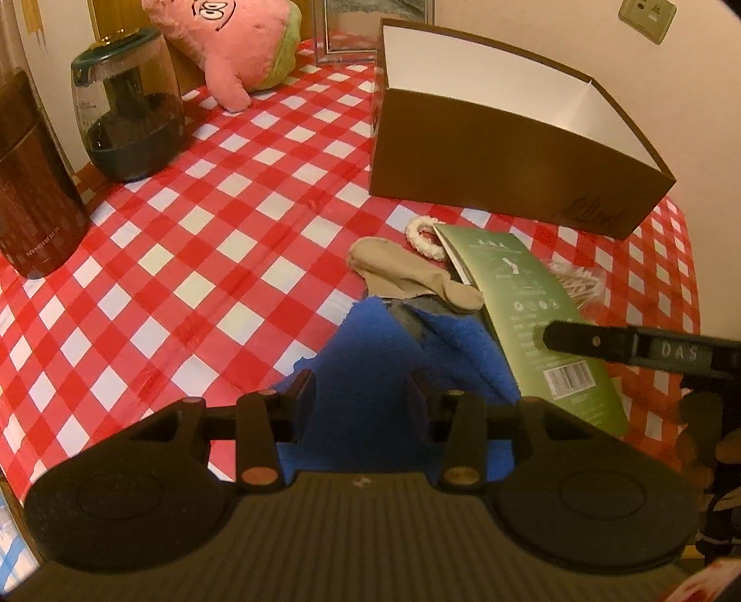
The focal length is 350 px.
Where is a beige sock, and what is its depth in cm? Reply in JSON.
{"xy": [408, 273], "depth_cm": 22.2}
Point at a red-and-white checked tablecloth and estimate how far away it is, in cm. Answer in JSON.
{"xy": [185, 259], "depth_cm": 27.2}
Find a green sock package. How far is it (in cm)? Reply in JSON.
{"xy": [532, 315], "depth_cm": 22.3}
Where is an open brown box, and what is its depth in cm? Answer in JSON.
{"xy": [500, 153], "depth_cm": 26.8}
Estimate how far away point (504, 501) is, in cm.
5.1
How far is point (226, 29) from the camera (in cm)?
30.2
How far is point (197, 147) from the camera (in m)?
0.348
